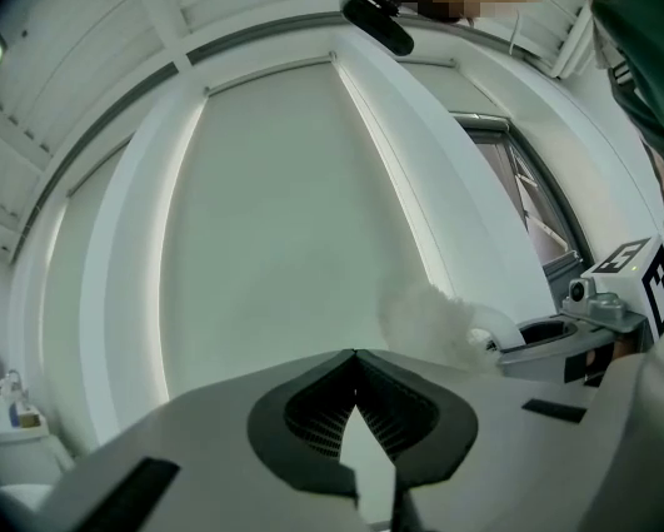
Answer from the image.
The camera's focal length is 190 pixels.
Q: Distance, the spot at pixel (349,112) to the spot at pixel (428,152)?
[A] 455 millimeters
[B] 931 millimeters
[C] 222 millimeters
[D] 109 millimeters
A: A
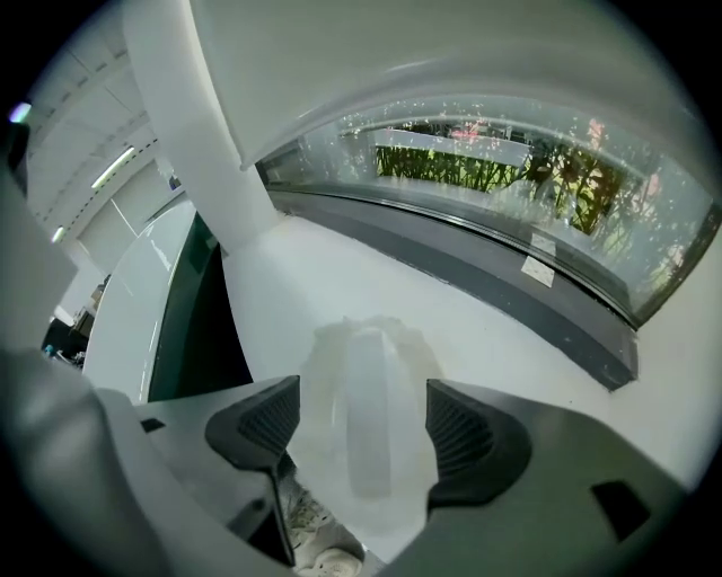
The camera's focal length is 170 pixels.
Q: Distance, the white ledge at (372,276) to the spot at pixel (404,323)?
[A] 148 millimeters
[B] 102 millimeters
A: B
